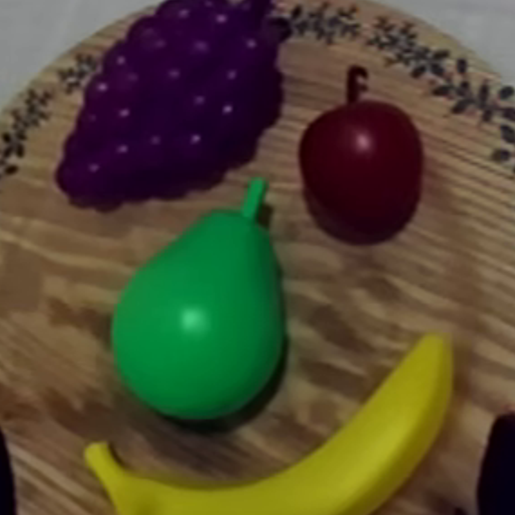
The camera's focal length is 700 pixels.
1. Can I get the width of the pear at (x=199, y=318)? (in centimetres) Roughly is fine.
Probably around 6 centimetres.
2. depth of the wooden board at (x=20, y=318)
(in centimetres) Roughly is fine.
33 centimetres or so.
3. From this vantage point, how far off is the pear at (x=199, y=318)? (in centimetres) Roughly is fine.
About 25 centimetres from the camera.
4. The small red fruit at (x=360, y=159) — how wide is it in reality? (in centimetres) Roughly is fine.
Just about 5 centimetres.
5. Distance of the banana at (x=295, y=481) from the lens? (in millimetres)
I'd estimate 249 millimetres.
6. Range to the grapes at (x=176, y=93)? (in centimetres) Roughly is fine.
The camera is 28 centimetres from the grapes at (x=176, y=93).
